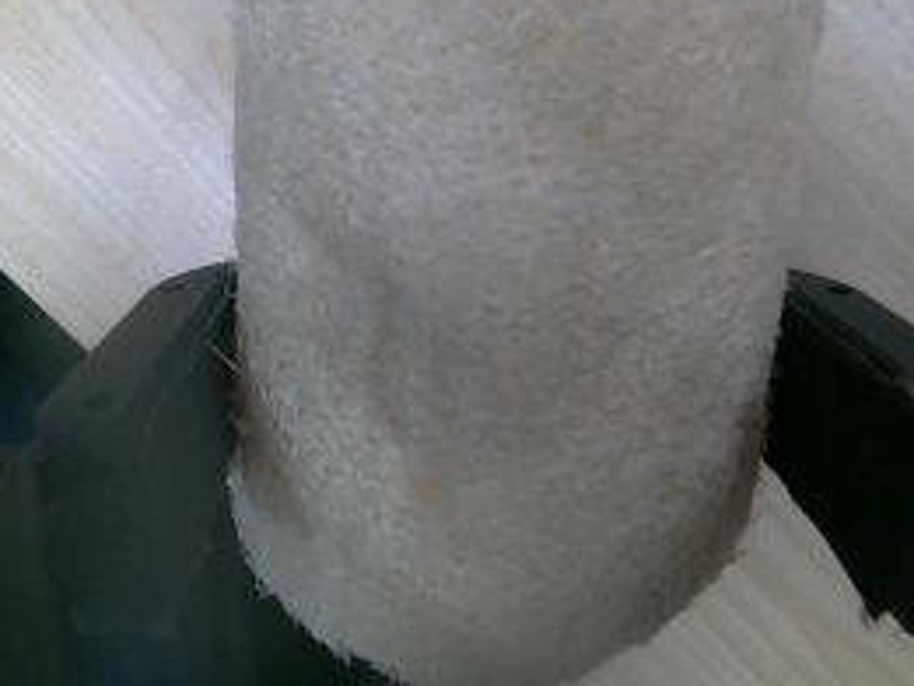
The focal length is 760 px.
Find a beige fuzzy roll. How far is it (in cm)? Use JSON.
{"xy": [509, 281], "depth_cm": 6.7}
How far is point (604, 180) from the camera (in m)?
0.065
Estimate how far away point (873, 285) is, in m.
0.119
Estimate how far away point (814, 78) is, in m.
0.112
